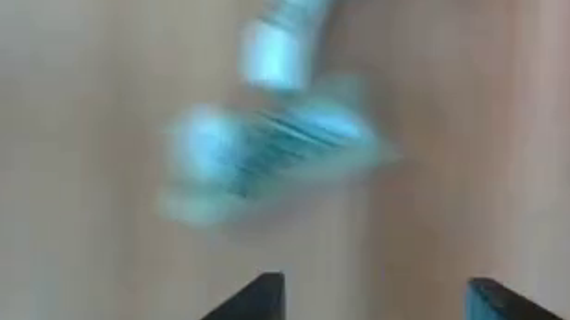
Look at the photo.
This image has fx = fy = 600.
Relative to the camera, pixel (235, 58) sits at a depth of 17.9 centimetres.
Pixel (369, 206) is at a depth of 16.8 centimetres.
The distance from the camera to pixel (258, 261) is 17.0 centimetres.
The depth of pixel (391, 13) is 17.5 centimetres.
From the lens, pixel (254, 141) is about 17.0 centimetres away.
